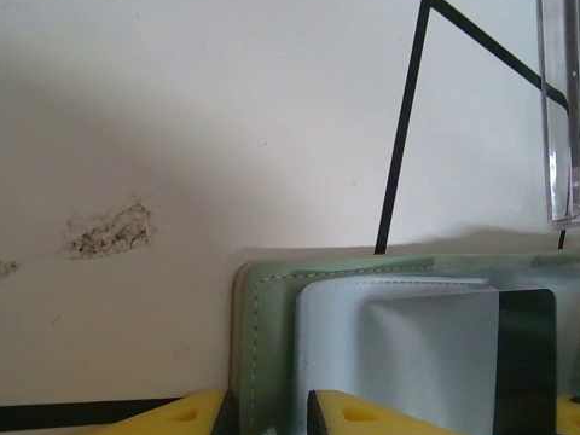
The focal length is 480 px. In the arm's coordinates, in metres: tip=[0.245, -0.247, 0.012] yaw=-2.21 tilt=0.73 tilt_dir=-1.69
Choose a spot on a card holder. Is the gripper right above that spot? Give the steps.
Card holder: at (400, 331)
Going straight down, the gripper lands at: (265, 407)
Gap right in the picture ~ 0.036 m
Gap up in the picture ~ 0.010 m
Picture right, in the arm's axes = (cos(yaw), sin(yaw)) = (cos(-2.21), sin(-2.21)) = (-0.597, -0.803)
Picture up, in the arm's axes = (-sin(yaw), cos(yaw)) = (0.803, -0.597)
Move = gap right * picture right + gap up * picture up = 0.036 * (-0.597, -0.803) + 0.010 * (0.803, -0.597) = (-0.013, -0.035) m
New position = tip + move = (0.245, -0.247) + (-0.013, -0.035) = (0.232, -0.282) m
Length of the move = sqrt((-0.013)**2 + (-0.035)**2) = 0.037 m
Lined up (within 0.02 m)? 0.037 >= 0.02, so no
